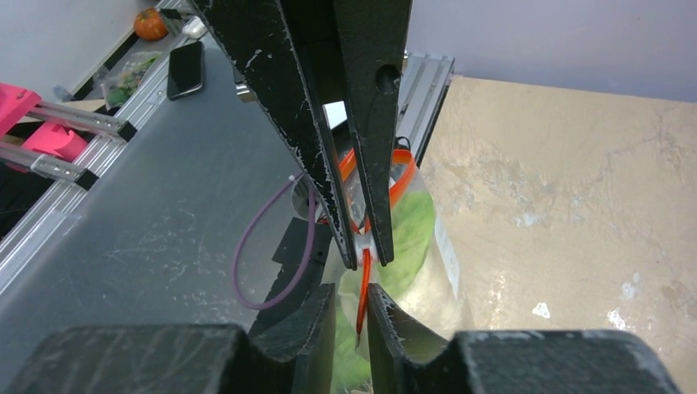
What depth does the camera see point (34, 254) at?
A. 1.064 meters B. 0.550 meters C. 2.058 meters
B
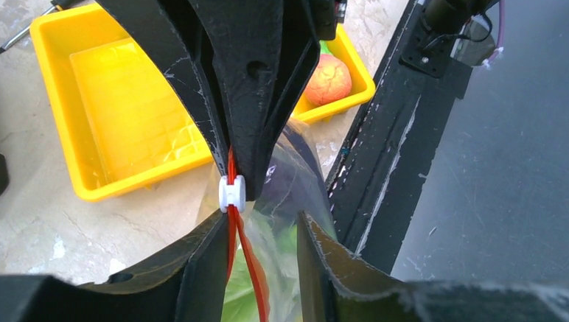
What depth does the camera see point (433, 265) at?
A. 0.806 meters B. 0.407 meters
B
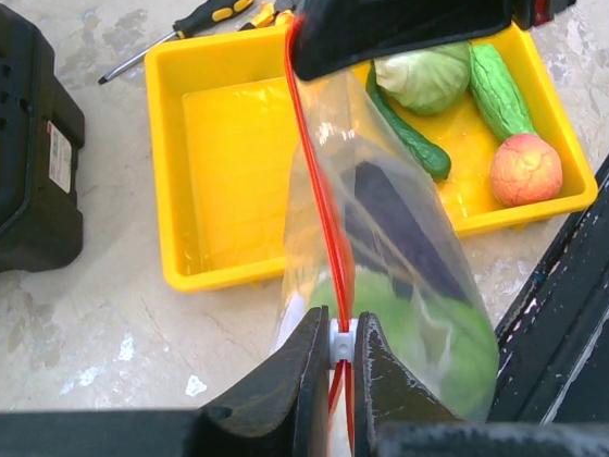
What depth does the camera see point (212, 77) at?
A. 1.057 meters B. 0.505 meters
B
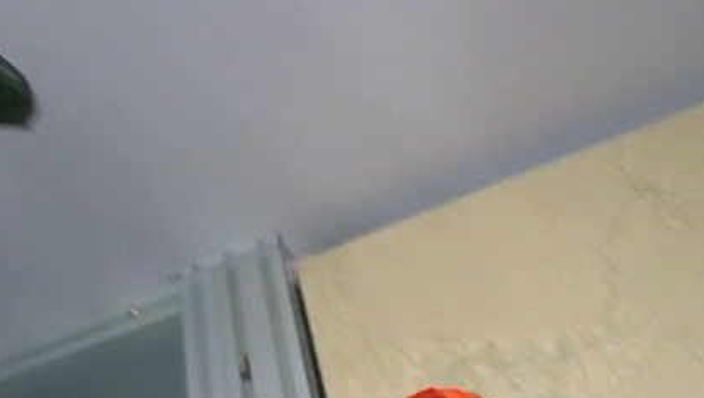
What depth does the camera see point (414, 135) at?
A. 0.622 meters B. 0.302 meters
A
